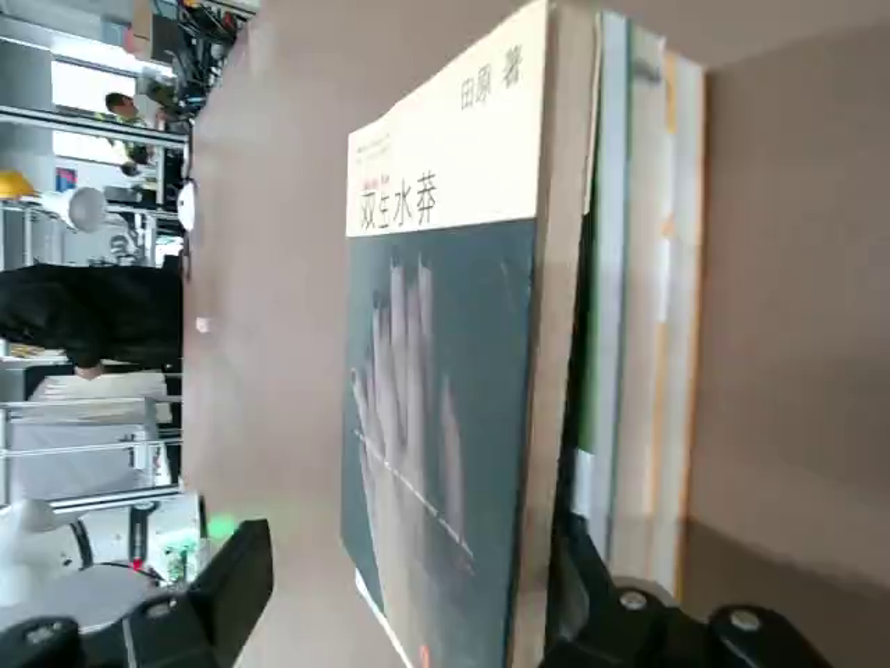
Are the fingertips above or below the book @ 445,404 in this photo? below
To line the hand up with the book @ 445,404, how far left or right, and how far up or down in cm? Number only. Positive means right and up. (0.8, 3.0)
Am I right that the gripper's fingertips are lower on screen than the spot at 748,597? no
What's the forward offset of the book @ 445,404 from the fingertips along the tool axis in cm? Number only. 2.2
